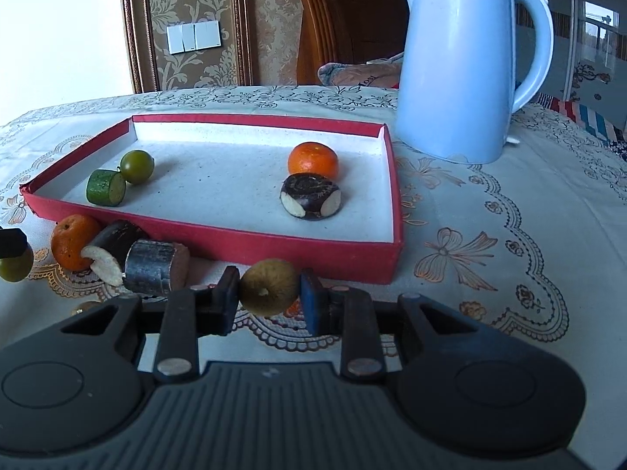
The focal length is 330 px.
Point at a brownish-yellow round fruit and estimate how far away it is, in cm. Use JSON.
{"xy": [268, 289], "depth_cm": 12.8}
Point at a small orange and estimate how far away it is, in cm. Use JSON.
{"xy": [306, 158], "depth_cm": 26.4}
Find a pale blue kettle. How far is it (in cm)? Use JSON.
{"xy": [458, 99], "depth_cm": 29.5}
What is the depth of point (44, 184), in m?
0.272
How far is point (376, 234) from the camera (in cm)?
22.3
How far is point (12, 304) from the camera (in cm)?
17.1
